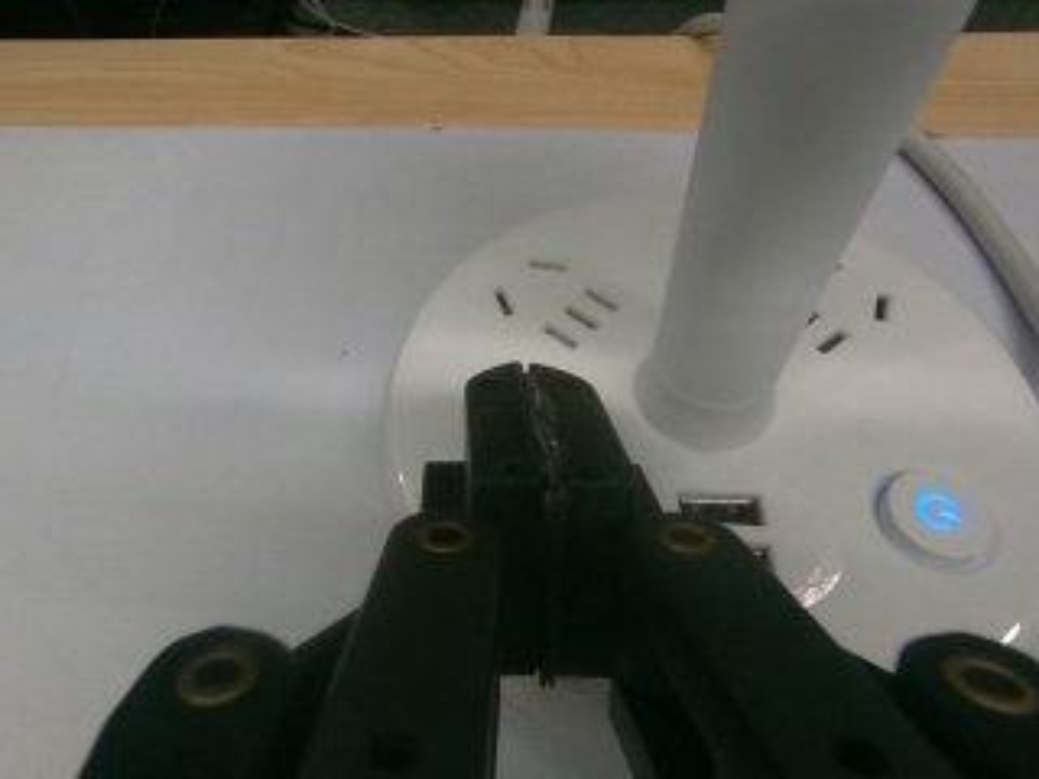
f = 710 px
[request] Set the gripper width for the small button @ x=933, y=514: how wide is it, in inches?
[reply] roughly 0.7 inches
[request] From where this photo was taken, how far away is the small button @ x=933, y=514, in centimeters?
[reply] roughly 11.1 centimeters
